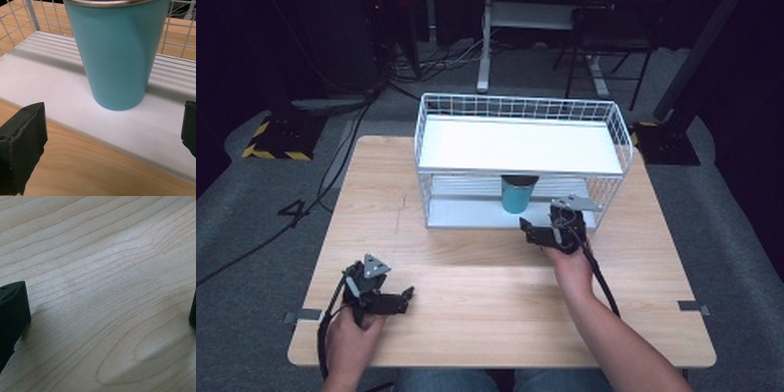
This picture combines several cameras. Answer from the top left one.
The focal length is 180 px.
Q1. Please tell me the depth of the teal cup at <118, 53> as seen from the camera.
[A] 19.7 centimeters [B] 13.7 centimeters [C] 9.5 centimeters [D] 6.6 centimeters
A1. [B] 13.7 centimeters

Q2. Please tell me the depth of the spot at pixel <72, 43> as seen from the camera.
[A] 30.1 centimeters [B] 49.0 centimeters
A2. [A] 30.1 centimeters

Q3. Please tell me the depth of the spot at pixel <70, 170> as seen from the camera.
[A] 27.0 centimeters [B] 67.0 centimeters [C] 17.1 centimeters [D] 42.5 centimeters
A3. [C] 17.1 centimeters

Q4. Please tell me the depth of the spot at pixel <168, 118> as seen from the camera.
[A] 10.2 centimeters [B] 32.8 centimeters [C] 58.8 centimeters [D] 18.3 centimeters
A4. [D] 18.3 centimeters

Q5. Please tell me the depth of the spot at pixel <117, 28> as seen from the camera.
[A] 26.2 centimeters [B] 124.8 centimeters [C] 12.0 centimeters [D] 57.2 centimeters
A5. [C] 12.0 centimeters

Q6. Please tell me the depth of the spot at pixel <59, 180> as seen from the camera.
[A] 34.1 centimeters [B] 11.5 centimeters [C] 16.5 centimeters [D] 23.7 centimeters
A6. [C] 16.5 centimeters

